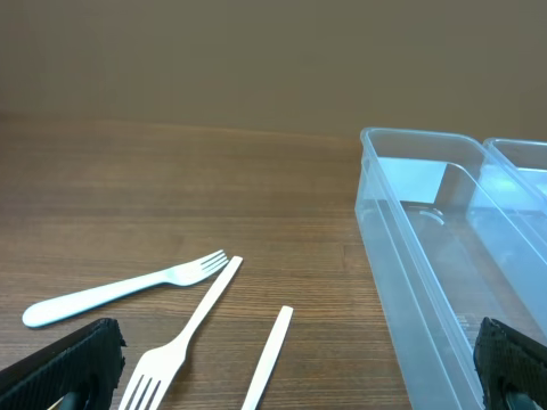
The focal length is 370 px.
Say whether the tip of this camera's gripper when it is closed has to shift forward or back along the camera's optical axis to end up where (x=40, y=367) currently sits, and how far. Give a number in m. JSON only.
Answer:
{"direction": "back", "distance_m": 0.024}

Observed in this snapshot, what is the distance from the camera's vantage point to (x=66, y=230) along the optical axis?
14.98 inches

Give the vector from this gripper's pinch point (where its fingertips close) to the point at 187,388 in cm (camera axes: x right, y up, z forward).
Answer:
(-6.3, -8.9, 15.6)

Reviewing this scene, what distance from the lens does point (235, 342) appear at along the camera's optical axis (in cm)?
28.3

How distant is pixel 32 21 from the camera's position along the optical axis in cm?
53.9

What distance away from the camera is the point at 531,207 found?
306mm

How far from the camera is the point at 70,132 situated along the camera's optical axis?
565 millimetres

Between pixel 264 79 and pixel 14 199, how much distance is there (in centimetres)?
36.1

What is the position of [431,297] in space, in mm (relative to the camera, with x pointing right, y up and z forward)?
(90, -53, 203)

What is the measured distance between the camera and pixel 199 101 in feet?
1.951

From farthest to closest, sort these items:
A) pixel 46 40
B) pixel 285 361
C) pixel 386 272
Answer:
pixel 46 40 → pixel 386 272 → pixel 285 361

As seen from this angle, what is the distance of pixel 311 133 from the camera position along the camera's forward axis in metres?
0.619

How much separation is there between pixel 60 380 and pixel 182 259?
0.930 ft

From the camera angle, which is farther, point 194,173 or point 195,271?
point 194,173

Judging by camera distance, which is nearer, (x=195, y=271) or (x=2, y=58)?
(x=195, y=271)

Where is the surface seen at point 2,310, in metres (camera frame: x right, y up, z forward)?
(-0.208, -0.081, 0.298)

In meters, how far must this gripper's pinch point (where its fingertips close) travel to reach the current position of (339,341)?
0.211

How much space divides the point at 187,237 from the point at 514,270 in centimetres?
32.2

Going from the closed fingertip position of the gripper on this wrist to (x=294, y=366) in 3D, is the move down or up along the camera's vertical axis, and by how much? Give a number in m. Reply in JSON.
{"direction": "down", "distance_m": 0.084}

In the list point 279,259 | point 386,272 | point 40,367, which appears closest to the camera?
point 40,367

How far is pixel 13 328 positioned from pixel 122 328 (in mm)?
77

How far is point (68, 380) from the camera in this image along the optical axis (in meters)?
0.077

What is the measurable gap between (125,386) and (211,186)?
0.260 m

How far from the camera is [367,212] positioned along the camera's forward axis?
377 millimetres

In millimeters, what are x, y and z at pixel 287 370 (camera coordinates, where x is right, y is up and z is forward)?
(11, -119, 265)

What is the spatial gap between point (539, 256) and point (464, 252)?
0.089 metres

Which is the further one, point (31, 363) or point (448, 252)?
point (448, 252)
